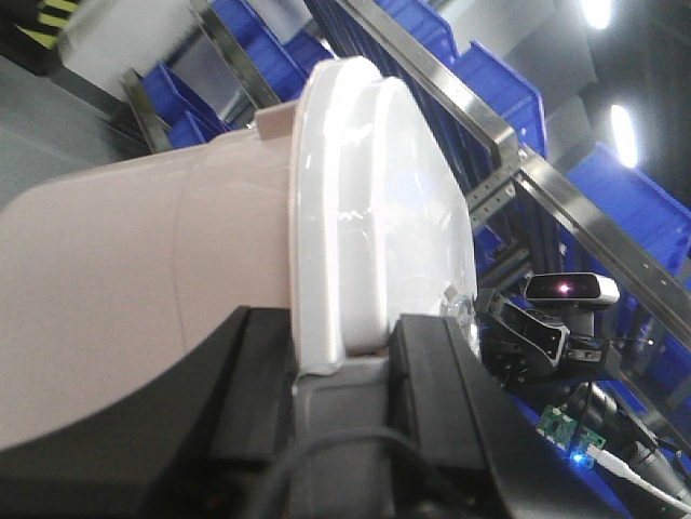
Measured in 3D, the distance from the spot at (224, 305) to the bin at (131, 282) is 34mm.
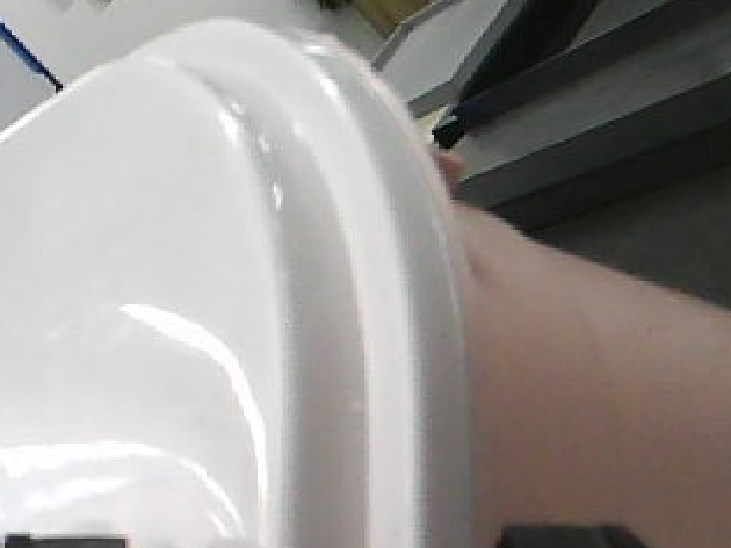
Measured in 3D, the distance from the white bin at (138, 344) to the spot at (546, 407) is 56mm.
